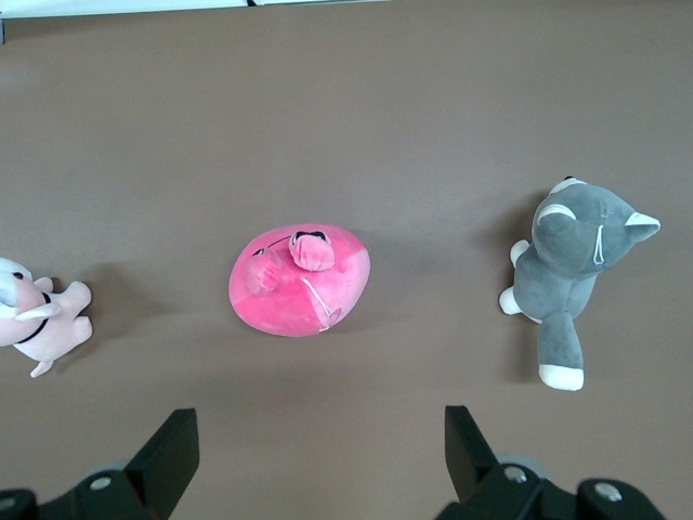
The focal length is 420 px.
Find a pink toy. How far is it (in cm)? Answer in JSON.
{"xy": [299, 276], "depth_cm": 48.9}
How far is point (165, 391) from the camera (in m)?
0.648
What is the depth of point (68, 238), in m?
0.647
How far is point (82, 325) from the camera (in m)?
0.625
